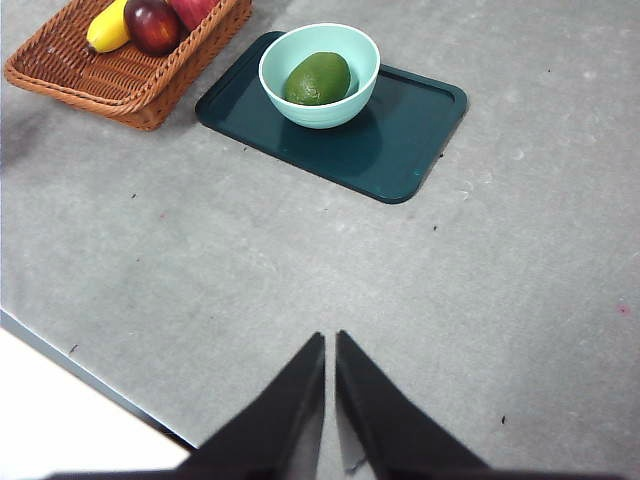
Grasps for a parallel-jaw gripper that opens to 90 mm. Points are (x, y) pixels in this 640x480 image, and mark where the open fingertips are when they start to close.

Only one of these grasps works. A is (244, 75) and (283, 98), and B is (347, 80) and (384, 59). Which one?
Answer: B

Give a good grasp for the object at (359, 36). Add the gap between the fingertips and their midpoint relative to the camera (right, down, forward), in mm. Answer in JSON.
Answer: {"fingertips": [[333, 85], [389, 77]], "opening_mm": 58, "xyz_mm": [34, -162, 464]}

